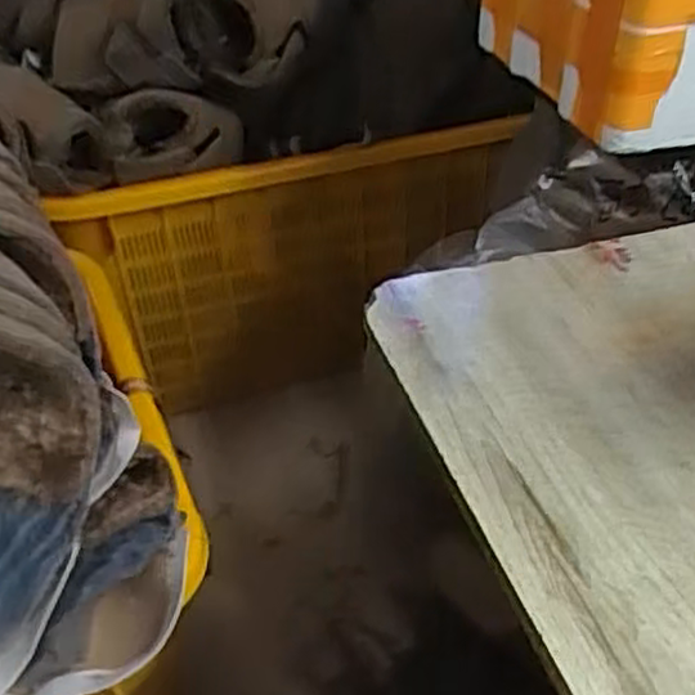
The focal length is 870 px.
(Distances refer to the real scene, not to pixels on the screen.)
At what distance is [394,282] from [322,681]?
0.594 meters

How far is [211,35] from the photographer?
1.094m

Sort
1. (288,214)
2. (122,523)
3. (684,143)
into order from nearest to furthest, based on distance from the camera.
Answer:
(122,523) → (684,143) → (288,214)

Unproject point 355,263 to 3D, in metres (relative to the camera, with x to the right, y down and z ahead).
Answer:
(0.017, -0.119, 1.324)

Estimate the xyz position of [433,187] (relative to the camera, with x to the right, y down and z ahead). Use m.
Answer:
(0.127, -0.224, 1.288)

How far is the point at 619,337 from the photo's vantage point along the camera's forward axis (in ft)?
2.002

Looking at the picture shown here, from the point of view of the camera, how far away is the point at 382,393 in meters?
1.358

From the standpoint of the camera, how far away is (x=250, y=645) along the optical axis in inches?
42.35

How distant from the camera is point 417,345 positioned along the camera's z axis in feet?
1.955

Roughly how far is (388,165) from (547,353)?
2.298 feet

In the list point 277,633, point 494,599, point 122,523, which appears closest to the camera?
point 122,523

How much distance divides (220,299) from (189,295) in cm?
4.6

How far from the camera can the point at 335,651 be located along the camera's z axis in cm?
104.5

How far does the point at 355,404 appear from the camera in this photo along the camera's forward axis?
1390 millimetres

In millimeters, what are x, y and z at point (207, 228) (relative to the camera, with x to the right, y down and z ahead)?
(-176, -149, 1216)

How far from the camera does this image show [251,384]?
1.414m

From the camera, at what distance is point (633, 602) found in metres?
0.427

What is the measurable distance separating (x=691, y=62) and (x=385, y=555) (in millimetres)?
679

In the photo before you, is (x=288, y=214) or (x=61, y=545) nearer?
(x=61, y=545)

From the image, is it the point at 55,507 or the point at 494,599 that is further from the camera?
the point at 494,599

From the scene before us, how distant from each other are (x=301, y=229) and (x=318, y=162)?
99 mm

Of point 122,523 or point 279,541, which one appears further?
point 279,541

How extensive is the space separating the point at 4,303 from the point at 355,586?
65.3cm
